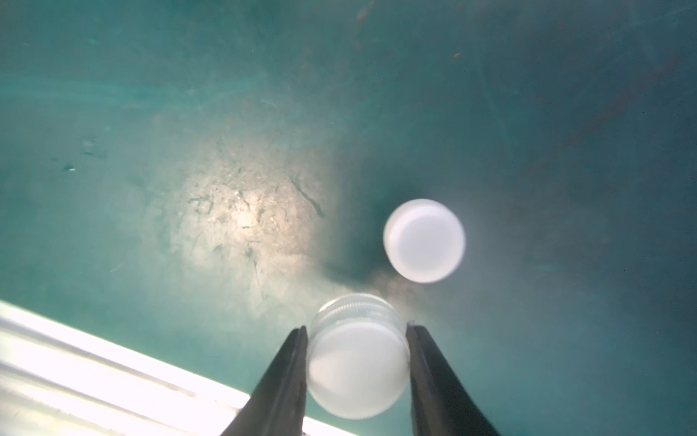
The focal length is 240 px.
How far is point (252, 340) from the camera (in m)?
0.147
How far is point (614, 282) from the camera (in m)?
0.145
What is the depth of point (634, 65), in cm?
12.5
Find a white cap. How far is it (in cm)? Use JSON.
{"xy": [424, 232], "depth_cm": 12.3}
